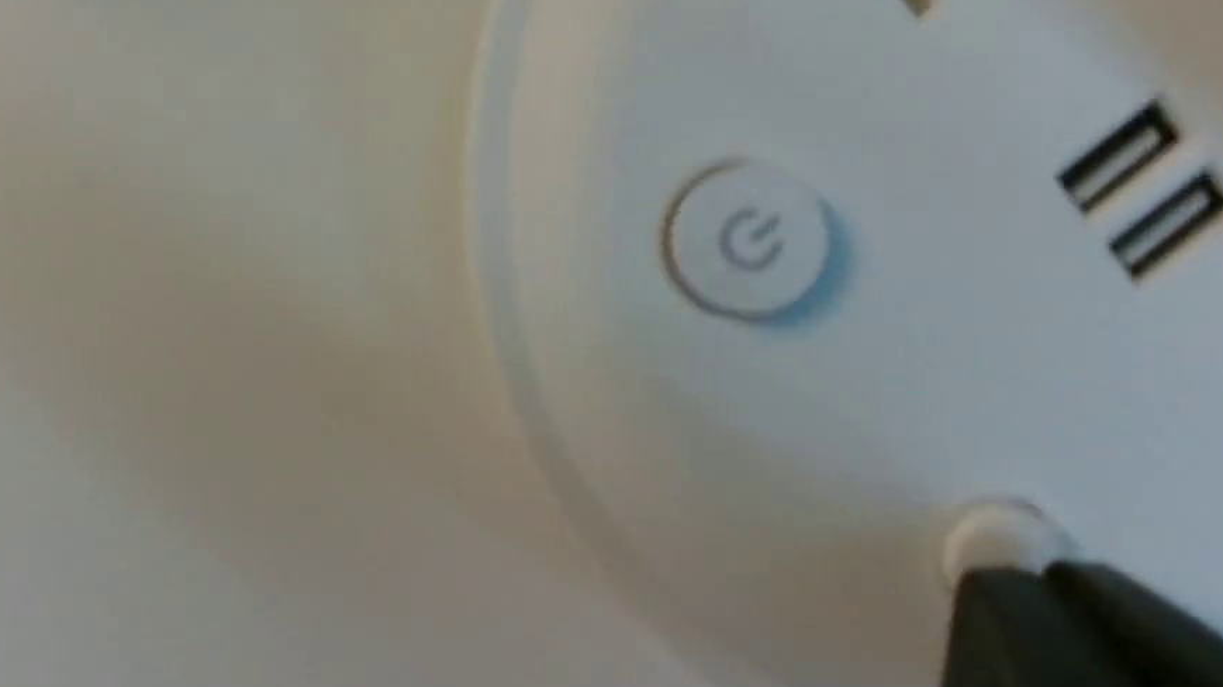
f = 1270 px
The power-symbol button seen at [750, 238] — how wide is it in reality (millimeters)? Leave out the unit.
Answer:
18
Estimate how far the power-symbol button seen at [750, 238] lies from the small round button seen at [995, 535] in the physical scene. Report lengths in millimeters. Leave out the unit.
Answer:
41
